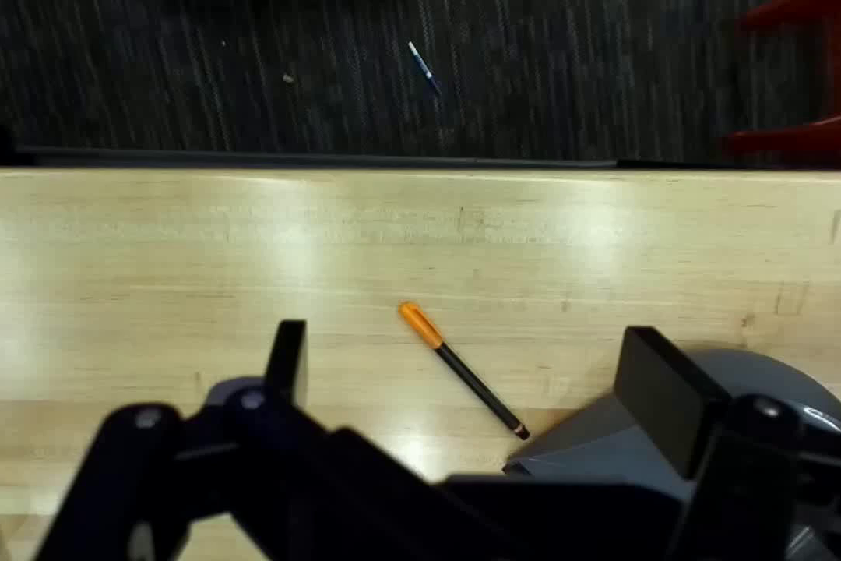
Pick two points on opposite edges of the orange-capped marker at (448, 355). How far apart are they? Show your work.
Actual span ≈ 14.6 cm
Edge pixels: (402, 303), (523, 439)
Apparent span = √((523 - 402)² + (439 - 303)²) = 182 px
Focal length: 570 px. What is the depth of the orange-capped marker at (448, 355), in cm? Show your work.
Distance from the camera = focal length · actual span / apparent span = 570 · 14.6 / 182 = 45.7 cm
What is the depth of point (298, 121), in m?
1.235
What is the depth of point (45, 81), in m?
1.234
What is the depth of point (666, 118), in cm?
121.4
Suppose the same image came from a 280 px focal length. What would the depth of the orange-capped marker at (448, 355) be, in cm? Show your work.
Distance from the camera = focal length · actual span / apparent span = 280 · 14.6 / 182 = 22.5 cm
